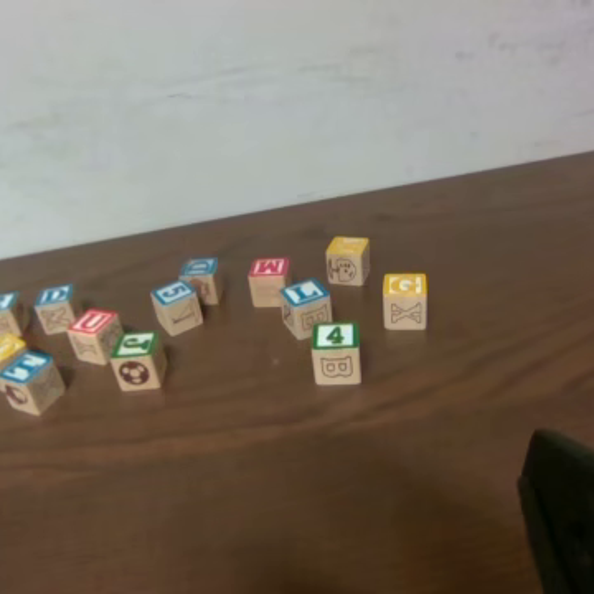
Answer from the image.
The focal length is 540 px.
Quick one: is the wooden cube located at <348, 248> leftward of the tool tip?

nope

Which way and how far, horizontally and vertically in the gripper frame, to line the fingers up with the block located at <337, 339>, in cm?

The sideways and vertical offset from the gripper's axis to the block located at <337, 339> is 6.2 cm right and 9.9 cm down.

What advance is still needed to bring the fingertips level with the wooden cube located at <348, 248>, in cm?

Looks like 35.2 cm.

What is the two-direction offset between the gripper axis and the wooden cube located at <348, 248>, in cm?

Move the gripper 8.9 cm right and 7.9 cm down.

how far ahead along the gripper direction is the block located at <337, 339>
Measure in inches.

9.1 in ahead.

